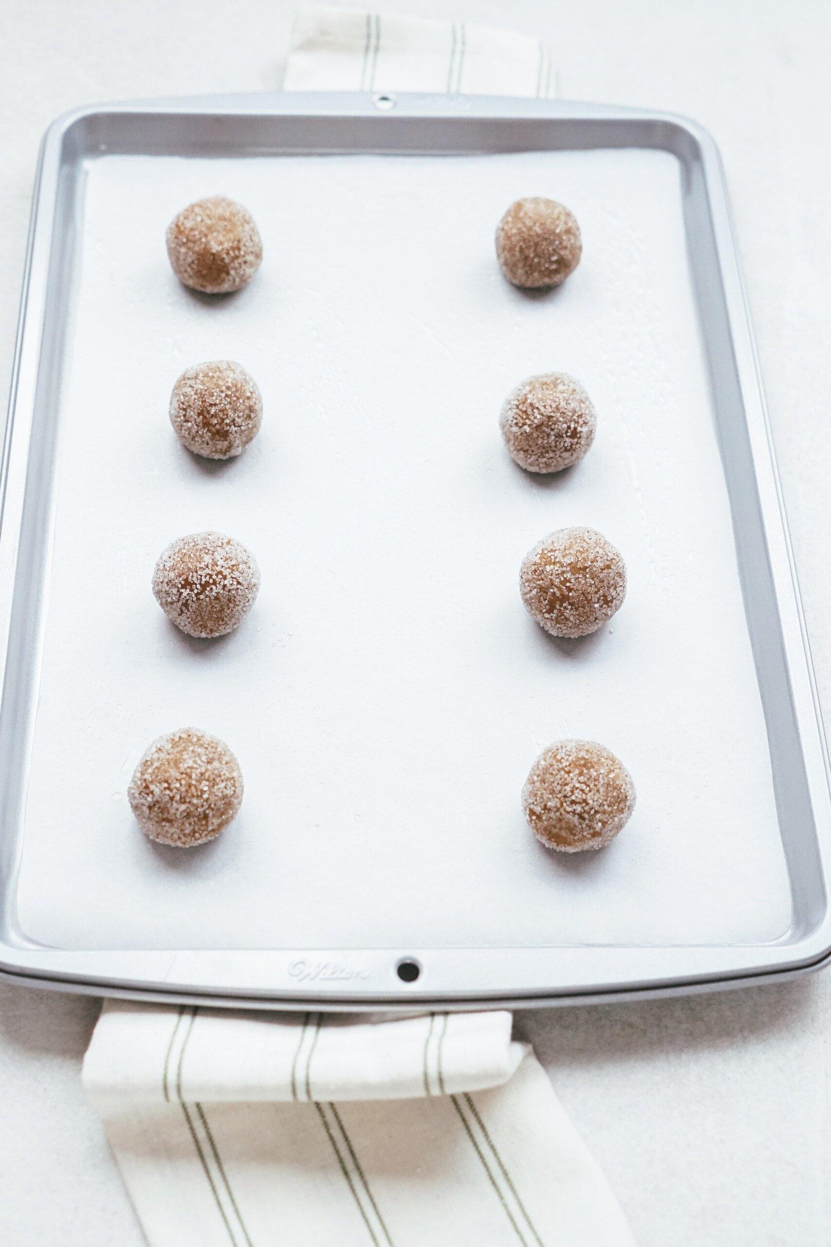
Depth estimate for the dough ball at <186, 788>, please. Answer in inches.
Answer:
It's roughly 22.3 in from the lens.
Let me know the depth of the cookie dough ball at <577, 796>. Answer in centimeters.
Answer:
Maybe 56.9 cm.
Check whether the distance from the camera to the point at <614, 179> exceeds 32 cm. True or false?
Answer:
true
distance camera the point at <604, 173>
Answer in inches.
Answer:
Roughly 27.9 in from the viewpoint.
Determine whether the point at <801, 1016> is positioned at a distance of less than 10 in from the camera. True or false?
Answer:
false
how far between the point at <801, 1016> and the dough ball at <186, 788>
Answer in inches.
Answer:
About 8.6 in, straight-line.
